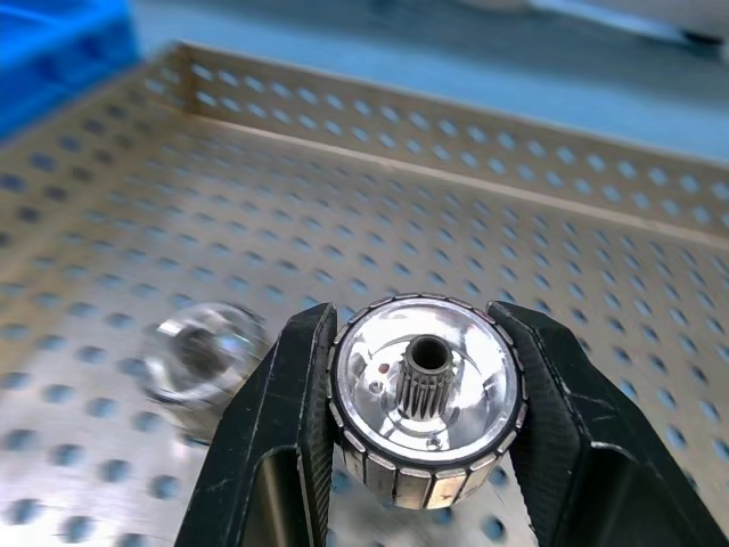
Which is nearer to us in this shot, point (x=330, y=405) or point (x=147, y=76)? Point (x=330, y=405).
Point (x=313, y=168) — depth? [centimetres] 23.9 centimetres.
How far is point (x=534, y=349) from me, looking through this camera? [centimetres] 7.6 centimetres.
